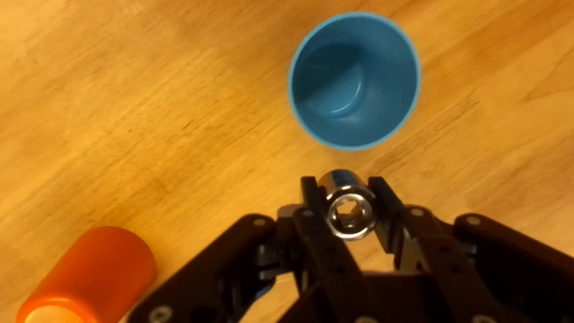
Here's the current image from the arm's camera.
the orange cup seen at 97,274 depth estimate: 246 mm
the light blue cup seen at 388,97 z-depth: 222 mm
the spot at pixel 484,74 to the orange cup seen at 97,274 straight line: 345 mm
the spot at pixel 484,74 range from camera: 274 mm
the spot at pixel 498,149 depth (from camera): 292 mm
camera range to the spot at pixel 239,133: 280 mm
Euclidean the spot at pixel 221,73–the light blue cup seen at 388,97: 132 mm
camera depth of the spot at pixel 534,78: 277 mm
